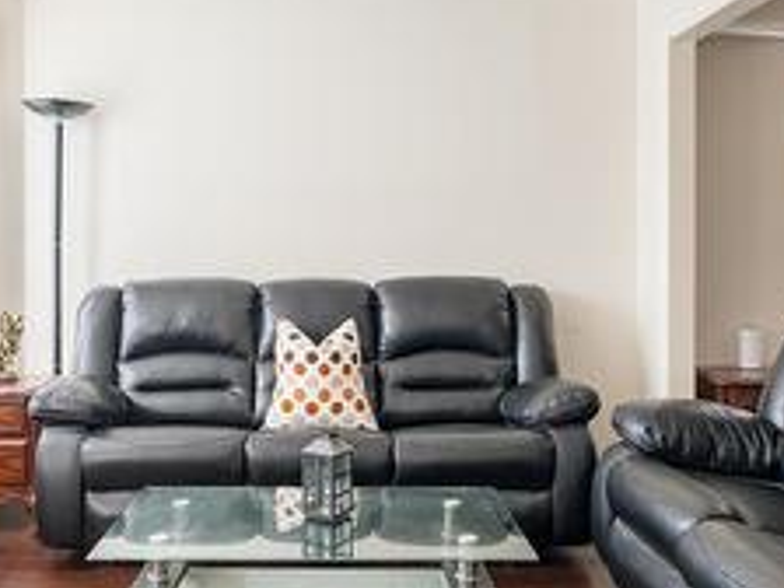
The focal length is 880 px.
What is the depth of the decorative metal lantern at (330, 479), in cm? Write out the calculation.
Edge pixels: (326, 432), (328, 525)
Real span ≈ 27.3 cm
Apparent span = √((328 - 326)² + (525 - 432)²) = 93 px
Depth = focal length · real span / apparent span = 880 · 27.3 / 93 = 258.3 cm
